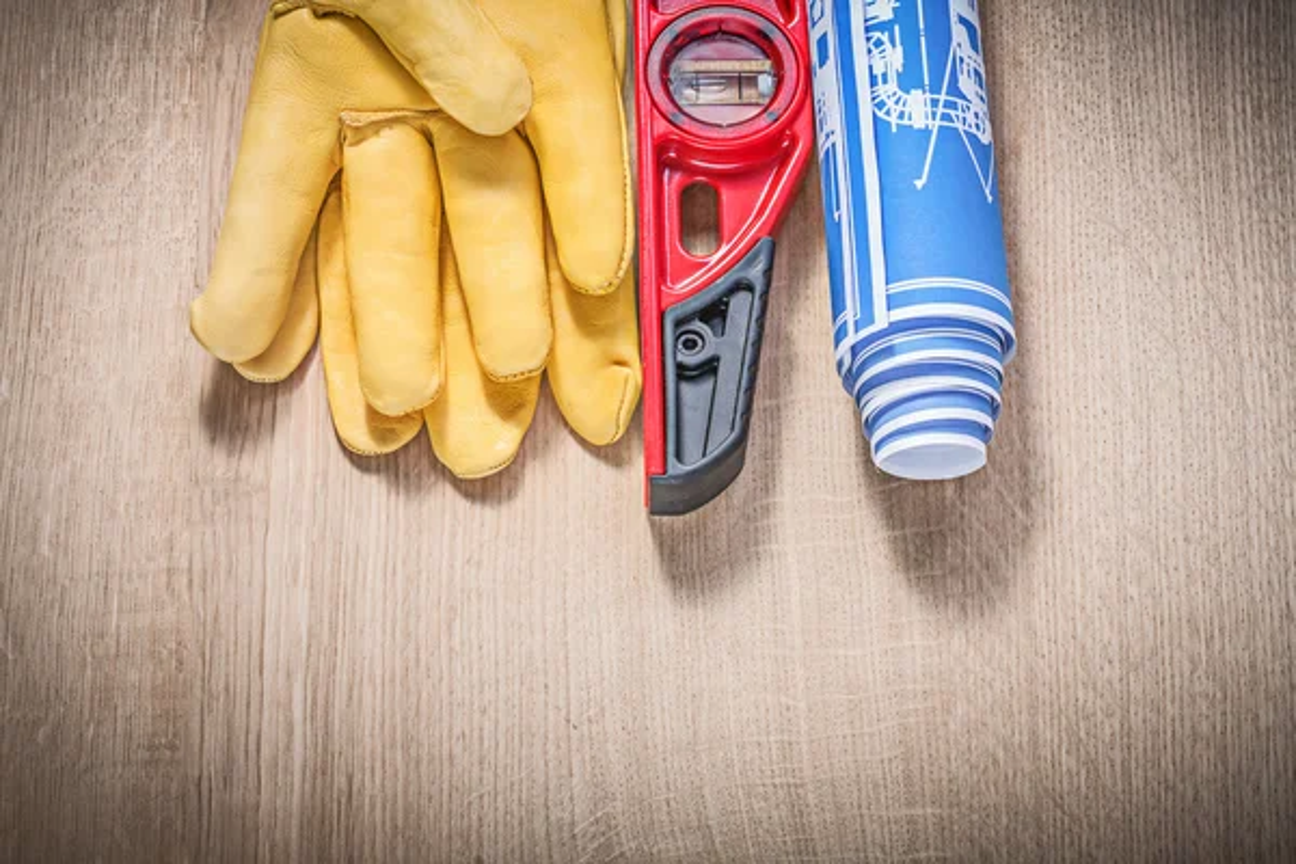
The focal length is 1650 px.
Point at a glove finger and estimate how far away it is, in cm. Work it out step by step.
Pixel: (264, 210)
Endpoints: (234, 361), (290, 33)
Apparent size = sqrt((290 - 234)^2 + (361 - 33)^2) = 333 px
True size: about 10.0 cm
Depth = focal length * true size / apparent size = 1650 * 10.0 / 333 = 49.5 cm
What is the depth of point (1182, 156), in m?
0.527
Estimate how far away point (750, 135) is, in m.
0.498
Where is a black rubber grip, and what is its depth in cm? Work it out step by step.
Pixel: (711, 385)
Endpoints: (681, 515), (761, 240)
Apparent size = sqrt((761 - 681)^2 + (515 - 240)^2) = 286 px
True size: about 8.6 cm
Depth = focal length * true size / apparent size = 1650 * 8.6 / 286 = 49.6 cm
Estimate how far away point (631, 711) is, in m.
0.511
